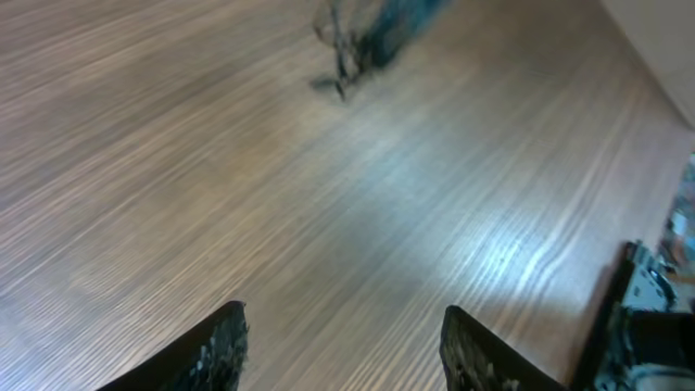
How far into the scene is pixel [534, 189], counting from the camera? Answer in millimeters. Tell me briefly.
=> Judging by eye, pixel [534, 189] is 471 mm from the camera.
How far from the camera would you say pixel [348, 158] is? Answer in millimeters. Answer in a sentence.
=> The estimated depth of pixel [348, 158] from the camera is 365 mm.
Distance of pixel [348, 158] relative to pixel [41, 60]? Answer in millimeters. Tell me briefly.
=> The distance separating pixel [41, 60] and pixel [348, 158] is roughly 266 mm.
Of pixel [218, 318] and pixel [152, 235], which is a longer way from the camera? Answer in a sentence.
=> As for pixel [218, 318] and pixel [152, 235], the farther away is pixel [152, 235].
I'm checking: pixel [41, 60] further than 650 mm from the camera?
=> No
